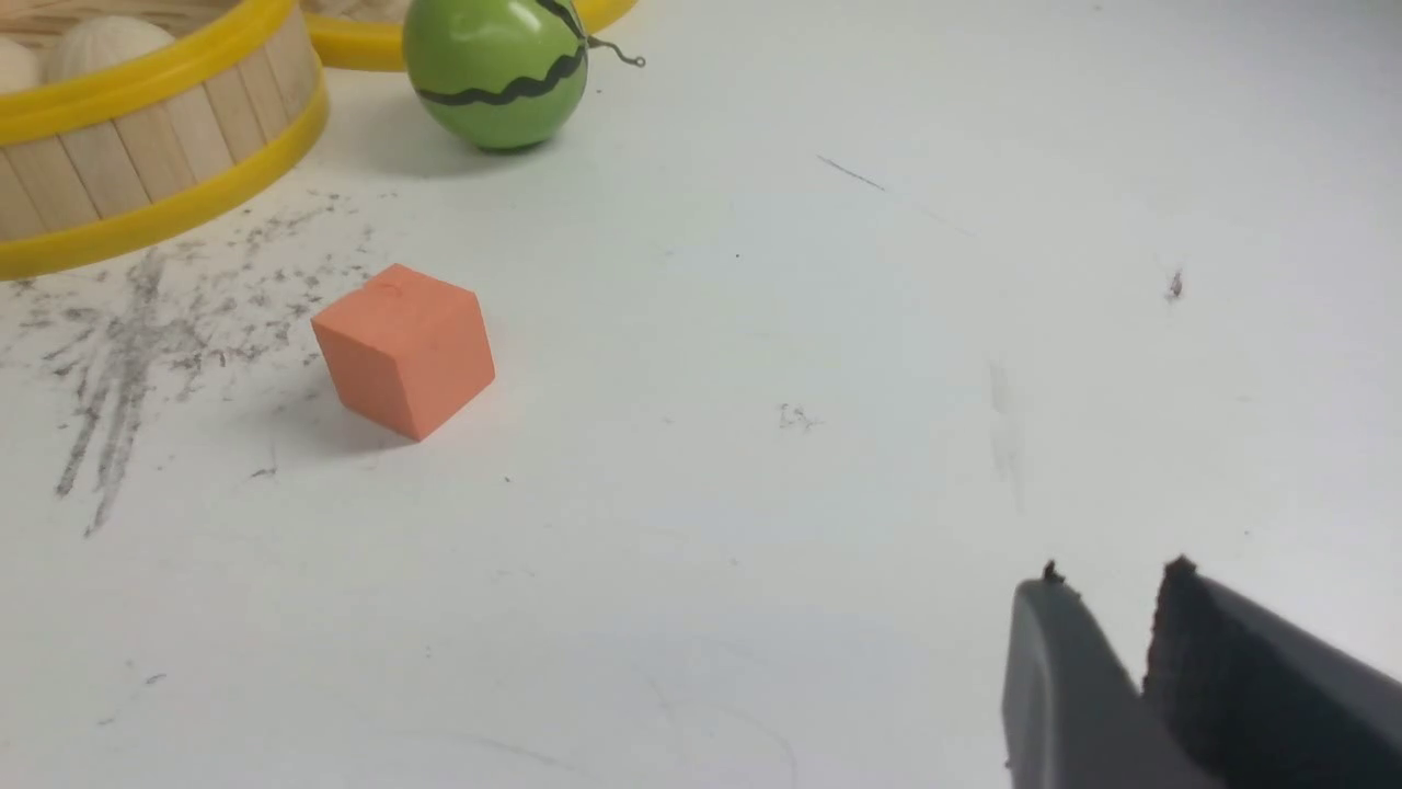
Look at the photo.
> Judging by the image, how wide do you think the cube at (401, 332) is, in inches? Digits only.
2.1
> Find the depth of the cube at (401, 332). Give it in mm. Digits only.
291
